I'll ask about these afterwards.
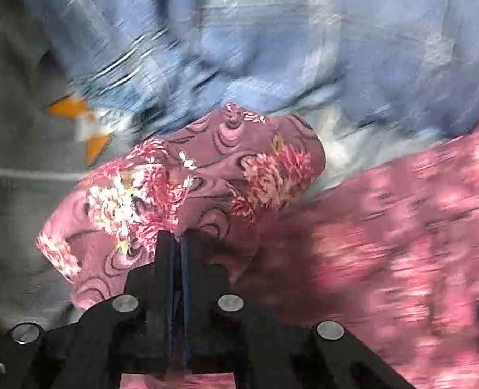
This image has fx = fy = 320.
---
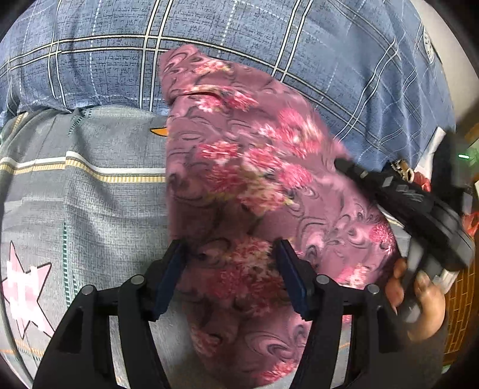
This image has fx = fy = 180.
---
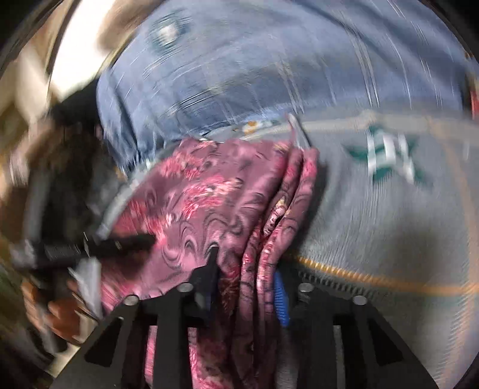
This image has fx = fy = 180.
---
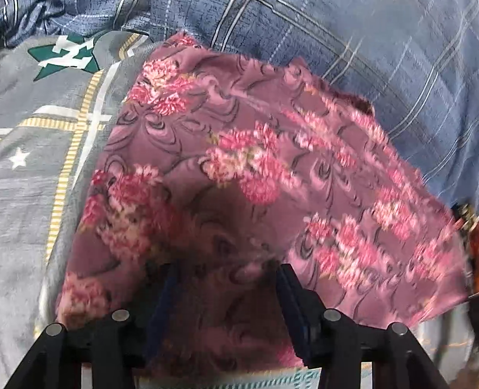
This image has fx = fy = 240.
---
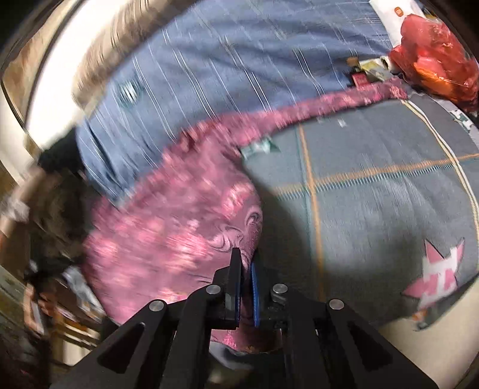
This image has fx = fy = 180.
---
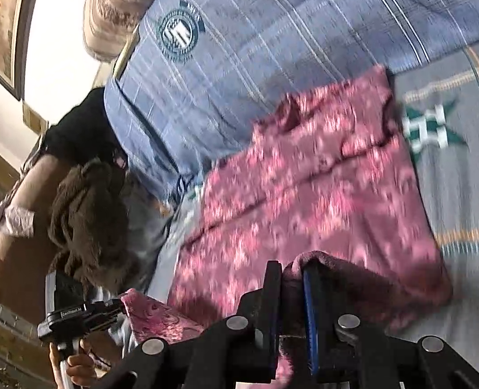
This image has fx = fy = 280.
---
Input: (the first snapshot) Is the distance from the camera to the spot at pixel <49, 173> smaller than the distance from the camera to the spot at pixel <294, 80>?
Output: yes
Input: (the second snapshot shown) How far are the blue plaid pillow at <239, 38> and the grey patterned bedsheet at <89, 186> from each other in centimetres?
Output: 20.2 cm
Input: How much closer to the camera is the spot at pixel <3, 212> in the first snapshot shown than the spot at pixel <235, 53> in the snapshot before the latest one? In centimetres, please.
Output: 17.9 cm
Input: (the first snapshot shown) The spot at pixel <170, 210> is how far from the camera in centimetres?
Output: 13.2 cm
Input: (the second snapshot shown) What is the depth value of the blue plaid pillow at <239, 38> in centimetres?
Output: 14.2 cm
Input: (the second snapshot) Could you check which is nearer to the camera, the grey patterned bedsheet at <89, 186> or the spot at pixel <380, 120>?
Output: the grey patterned bedsheet at <89, 186>
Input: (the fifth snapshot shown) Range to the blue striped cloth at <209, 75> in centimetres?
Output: 40.5 cm
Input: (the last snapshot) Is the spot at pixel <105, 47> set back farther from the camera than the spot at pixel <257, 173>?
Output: yes
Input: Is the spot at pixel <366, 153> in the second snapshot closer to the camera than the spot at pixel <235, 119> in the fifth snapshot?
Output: yes
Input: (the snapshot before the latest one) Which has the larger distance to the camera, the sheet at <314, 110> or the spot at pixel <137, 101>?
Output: the spot at pixel <137, 101>
